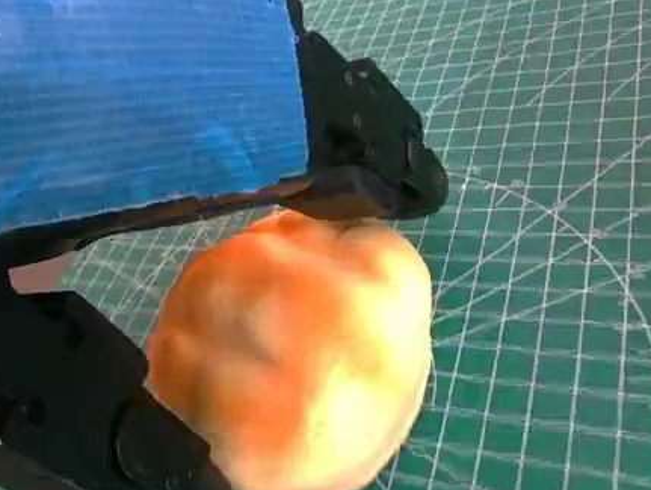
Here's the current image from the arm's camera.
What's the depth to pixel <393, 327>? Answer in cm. 13.3
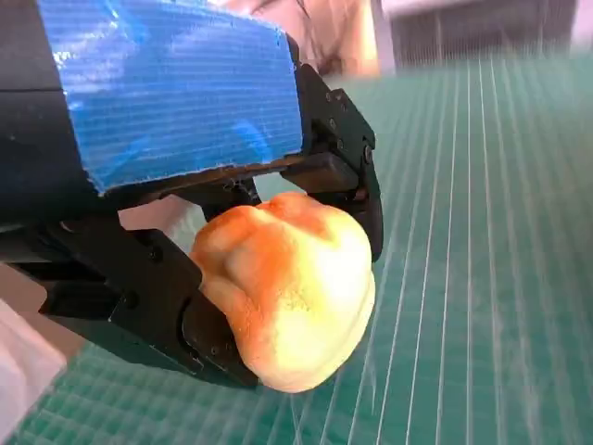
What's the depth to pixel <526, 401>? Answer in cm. 13.1
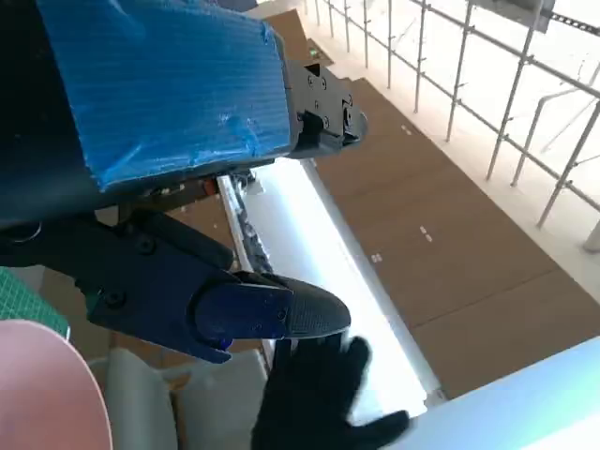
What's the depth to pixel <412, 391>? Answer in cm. 195.9
